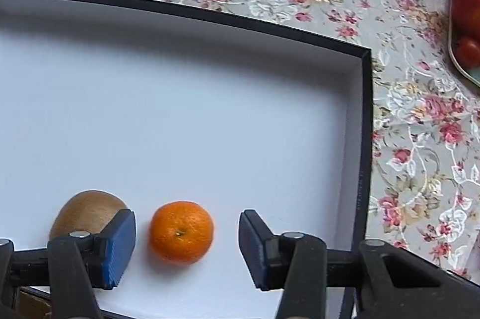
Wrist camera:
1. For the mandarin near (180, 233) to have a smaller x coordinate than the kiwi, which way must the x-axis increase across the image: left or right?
left
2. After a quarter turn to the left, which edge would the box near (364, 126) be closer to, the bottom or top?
top
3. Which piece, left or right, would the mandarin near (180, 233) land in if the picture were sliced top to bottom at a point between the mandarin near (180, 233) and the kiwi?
right
